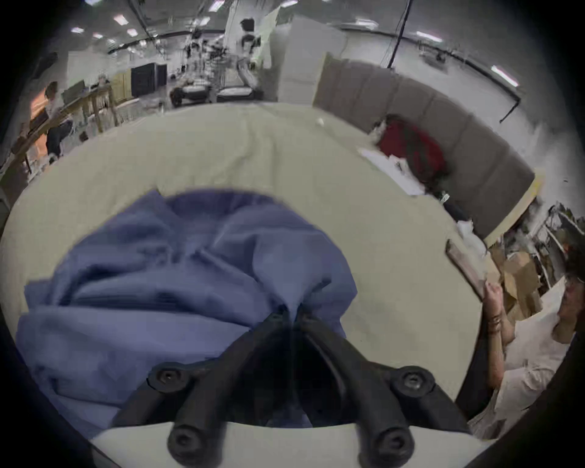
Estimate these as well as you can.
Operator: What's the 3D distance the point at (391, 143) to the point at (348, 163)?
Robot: around 29 cm
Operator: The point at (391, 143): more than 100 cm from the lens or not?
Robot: no
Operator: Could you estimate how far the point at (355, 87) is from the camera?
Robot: around 59 cm
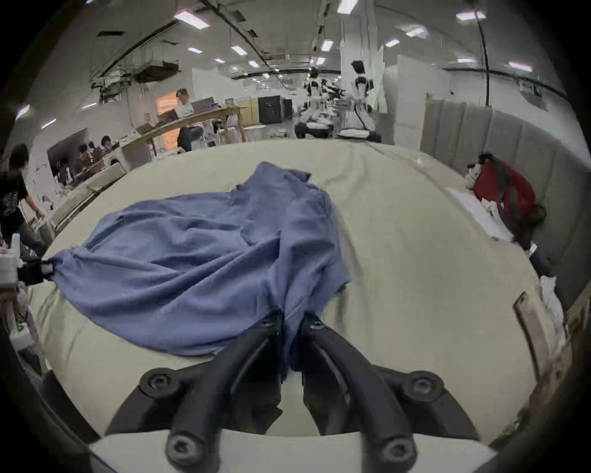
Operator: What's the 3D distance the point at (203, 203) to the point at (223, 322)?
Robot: around 27 cm
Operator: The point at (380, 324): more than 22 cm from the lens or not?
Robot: no
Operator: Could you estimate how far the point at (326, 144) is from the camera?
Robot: around 73 cm
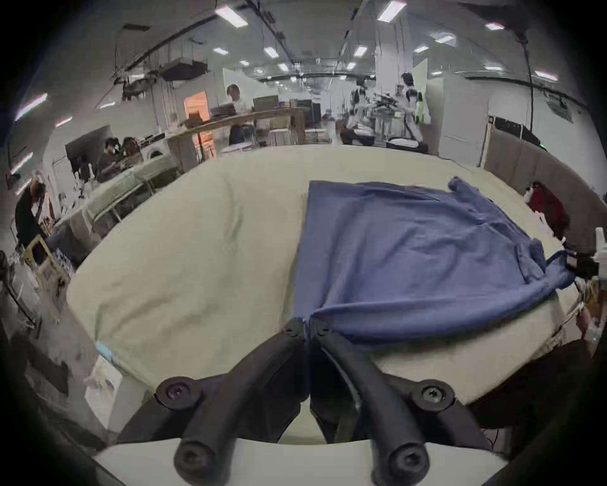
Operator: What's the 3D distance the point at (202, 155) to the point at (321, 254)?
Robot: around 302 cm
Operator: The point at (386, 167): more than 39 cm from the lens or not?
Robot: yes
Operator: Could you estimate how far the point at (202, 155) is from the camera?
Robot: around 235 cm
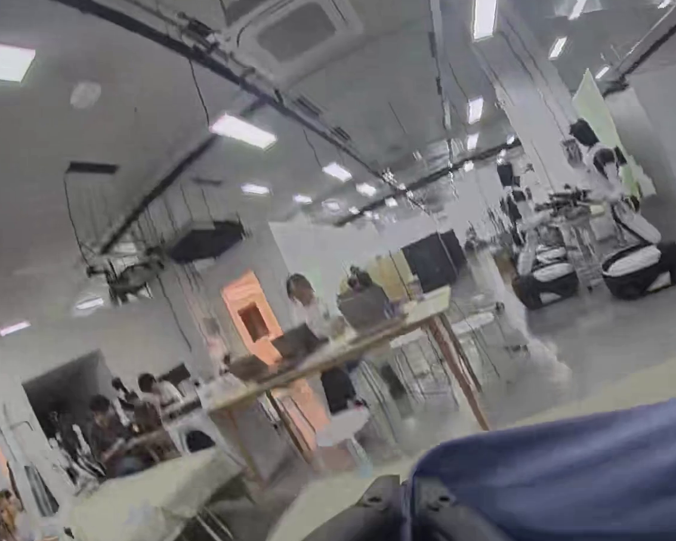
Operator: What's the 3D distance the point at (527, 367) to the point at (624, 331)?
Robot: around 76 cm
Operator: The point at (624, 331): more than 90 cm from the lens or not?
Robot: yes
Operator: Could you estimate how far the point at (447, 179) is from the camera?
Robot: around 781 cm
